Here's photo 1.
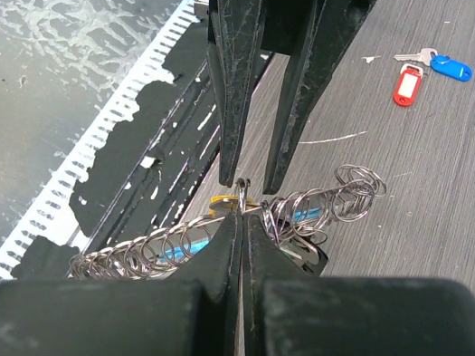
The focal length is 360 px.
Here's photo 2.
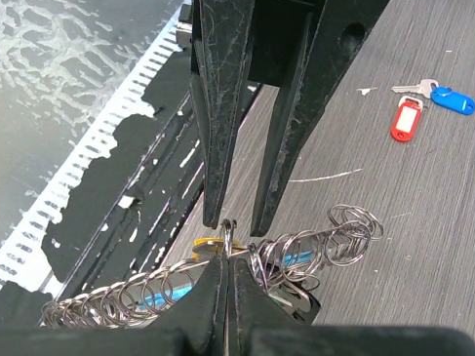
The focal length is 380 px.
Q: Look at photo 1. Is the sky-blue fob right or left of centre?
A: right
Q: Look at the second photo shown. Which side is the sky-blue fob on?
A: right
